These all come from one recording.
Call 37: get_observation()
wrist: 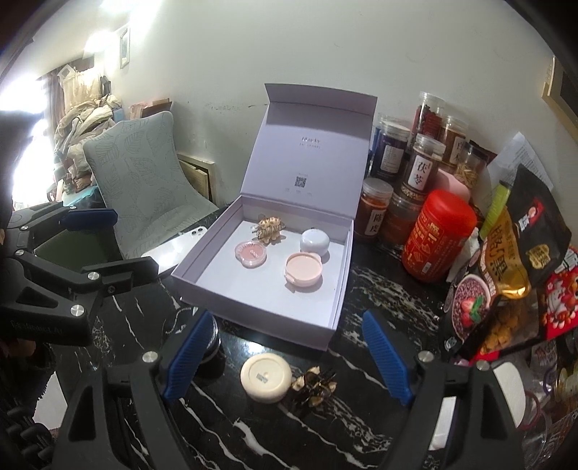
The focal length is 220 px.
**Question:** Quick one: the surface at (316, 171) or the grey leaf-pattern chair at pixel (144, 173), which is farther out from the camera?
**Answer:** It would be the grey leaf-pattern chair at pixel (144, 173).

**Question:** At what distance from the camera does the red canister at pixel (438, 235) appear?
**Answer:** About 292 mm from the camera.

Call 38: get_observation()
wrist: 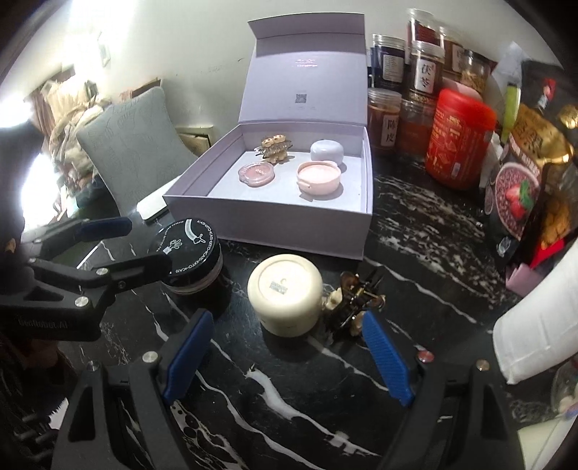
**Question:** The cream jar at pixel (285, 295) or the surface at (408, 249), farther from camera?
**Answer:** That's the surface at (408, 249).

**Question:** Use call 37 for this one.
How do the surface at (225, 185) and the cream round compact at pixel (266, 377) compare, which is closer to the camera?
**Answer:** The cream round compact at pixel (266, 377) is nearer the lens.

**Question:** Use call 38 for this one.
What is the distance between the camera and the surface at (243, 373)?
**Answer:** Around 154 mm.

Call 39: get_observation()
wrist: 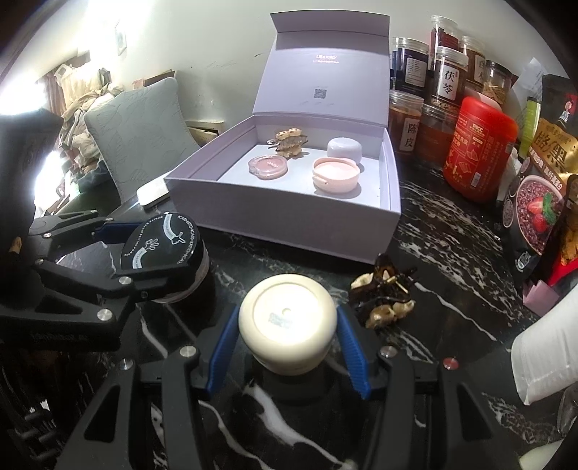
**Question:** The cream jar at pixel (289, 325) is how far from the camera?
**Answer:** It's about 103 mm away.

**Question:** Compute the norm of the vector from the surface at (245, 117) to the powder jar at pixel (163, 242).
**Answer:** Approximately 763 mm.

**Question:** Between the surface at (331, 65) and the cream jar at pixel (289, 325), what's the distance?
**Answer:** That's roughly 399 mm.

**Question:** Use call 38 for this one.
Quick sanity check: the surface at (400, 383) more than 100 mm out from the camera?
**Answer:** No

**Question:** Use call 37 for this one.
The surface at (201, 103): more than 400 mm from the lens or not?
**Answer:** Yes

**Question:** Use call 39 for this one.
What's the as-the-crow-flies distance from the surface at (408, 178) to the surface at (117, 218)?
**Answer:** It's about 437 mm.

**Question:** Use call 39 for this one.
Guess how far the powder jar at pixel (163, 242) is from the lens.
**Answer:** Roughly 141 mm from the viewpoint.

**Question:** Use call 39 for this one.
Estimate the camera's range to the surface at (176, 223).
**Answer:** The surface at (176, 223) sits about 152 mm away.

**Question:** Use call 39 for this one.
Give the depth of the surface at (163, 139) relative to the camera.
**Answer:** About 719 mm.

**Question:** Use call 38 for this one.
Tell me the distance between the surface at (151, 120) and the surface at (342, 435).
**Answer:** Best guess: 1088 mm.

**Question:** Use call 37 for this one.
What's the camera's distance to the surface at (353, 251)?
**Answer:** About 410 mm from the camera.

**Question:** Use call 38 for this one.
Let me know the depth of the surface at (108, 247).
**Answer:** The depth is 266 mm.

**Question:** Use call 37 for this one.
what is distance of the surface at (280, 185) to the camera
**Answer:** Close to 403 mm.

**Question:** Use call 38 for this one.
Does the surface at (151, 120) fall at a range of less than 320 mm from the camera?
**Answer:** No

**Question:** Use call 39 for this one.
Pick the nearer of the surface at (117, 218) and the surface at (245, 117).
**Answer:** I'd say the surface at (117, 218).

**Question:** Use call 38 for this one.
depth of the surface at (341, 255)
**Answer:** Estimated at 215 mm.

